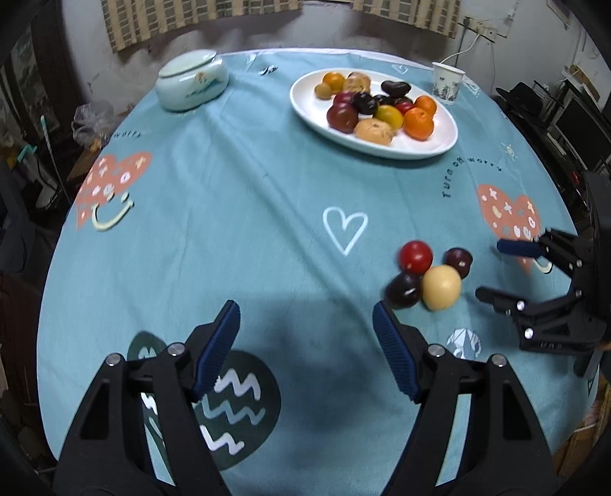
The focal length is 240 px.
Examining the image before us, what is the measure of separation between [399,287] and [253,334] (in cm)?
12.0

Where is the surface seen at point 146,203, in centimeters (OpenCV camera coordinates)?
(-18.3, -4.5, 22.3)

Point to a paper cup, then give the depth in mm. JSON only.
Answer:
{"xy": [448, 82], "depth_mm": 315}

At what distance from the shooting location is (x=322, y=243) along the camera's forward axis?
0.208m

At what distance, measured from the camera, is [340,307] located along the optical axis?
0.182 m

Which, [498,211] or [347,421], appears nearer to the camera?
[347,421]

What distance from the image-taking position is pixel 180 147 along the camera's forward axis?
26.6cm

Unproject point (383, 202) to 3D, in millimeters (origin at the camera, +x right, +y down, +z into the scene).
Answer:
(81, -41, 230)

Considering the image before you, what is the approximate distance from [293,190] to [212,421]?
0.736ft

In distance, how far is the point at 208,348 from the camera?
0.252 ft

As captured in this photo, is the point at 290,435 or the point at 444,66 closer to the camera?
the point at 290,435

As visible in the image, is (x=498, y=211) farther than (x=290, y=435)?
Yes

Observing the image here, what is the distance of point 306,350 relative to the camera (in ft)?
0.546

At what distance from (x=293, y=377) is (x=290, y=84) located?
426 millimetres

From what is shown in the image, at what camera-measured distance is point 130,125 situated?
0.973ft

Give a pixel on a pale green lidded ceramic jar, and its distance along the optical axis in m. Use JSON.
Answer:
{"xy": [193, 82], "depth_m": 0.275}

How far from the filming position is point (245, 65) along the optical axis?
40.2 centimetres

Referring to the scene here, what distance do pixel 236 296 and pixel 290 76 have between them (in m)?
0.401

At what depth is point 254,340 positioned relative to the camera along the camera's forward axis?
16.8 centimetres

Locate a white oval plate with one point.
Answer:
(439, 147)
